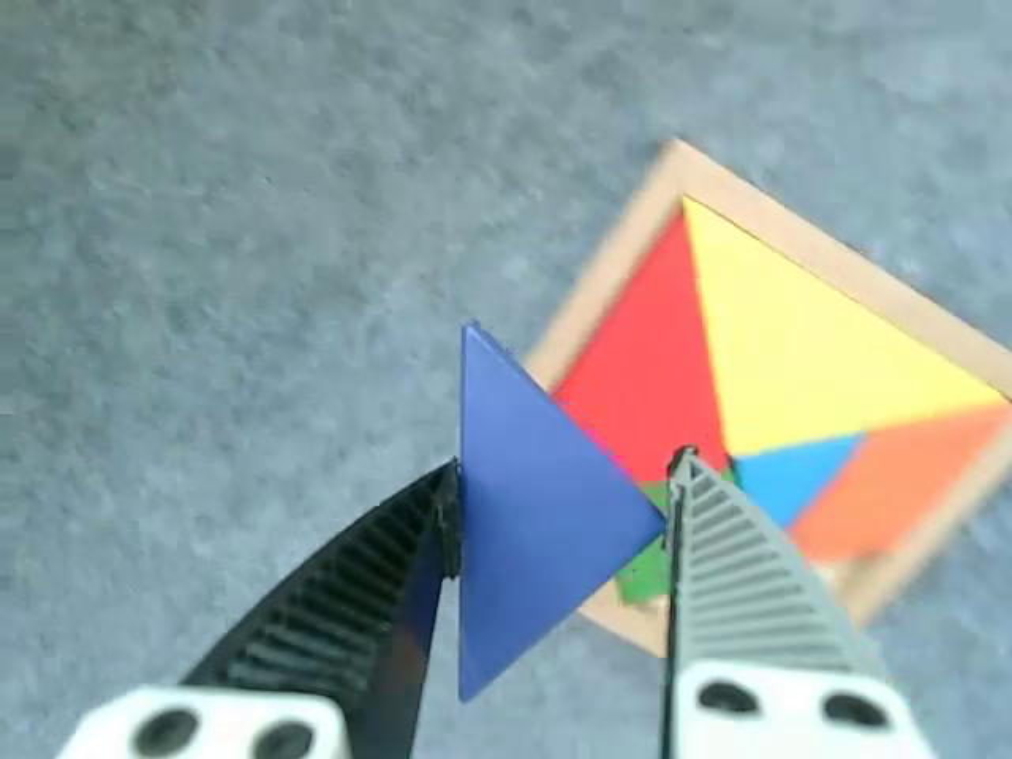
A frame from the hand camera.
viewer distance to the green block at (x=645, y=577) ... 8.0 in.
